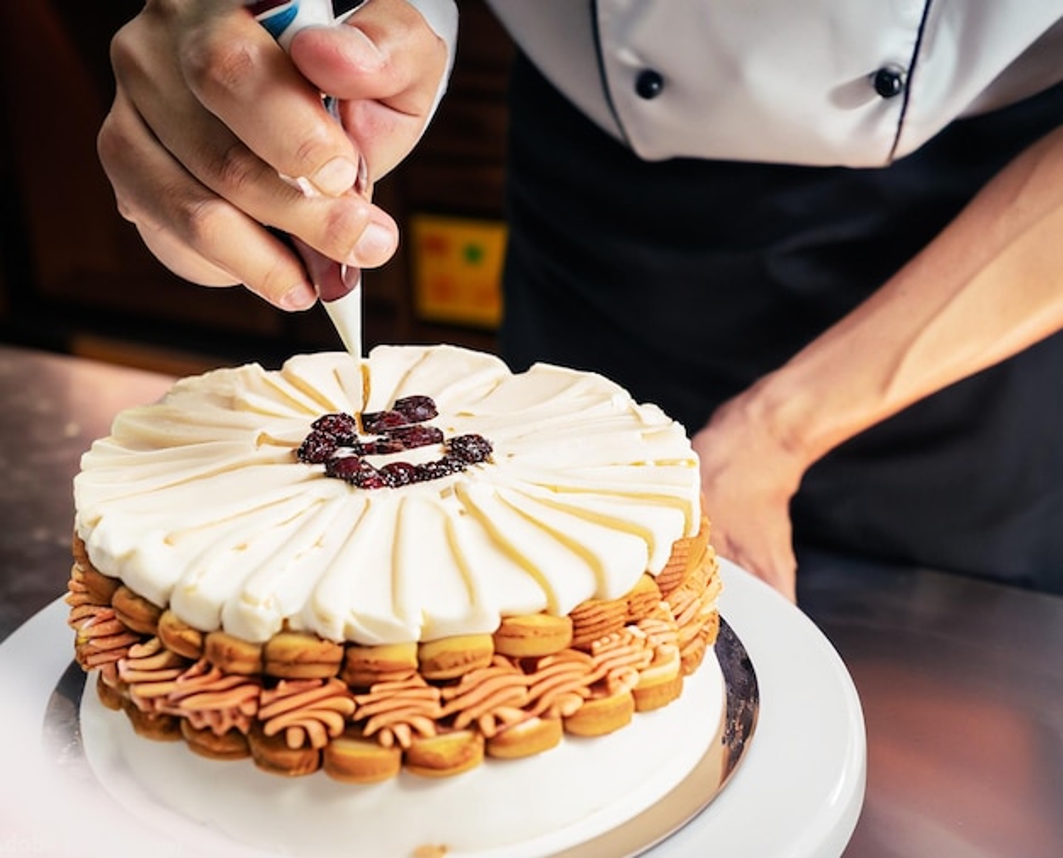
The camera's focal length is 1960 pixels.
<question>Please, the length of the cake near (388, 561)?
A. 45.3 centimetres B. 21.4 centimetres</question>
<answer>B.</answer>
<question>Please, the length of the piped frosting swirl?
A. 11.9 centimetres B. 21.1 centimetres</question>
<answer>B.</answer>
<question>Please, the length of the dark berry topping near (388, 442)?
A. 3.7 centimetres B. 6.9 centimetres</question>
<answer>B.</answer>
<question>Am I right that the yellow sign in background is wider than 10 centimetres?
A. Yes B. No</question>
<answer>B.</answer>
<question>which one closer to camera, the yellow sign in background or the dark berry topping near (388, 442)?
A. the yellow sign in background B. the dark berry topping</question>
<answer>B.</answer>
